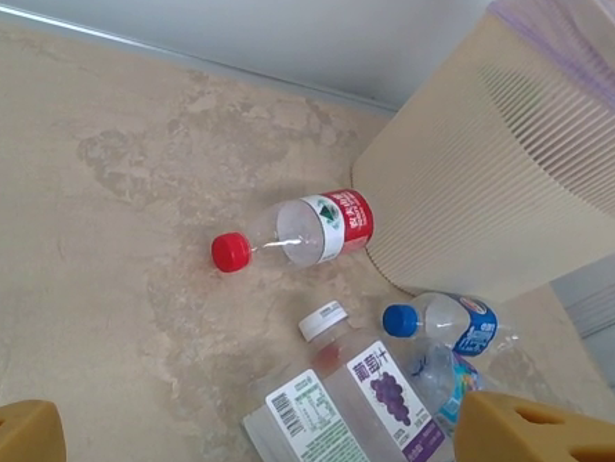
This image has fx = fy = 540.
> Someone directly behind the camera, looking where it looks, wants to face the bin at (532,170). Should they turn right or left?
Right.
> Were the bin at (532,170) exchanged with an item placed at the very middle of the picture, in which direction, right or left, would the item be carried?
Right.
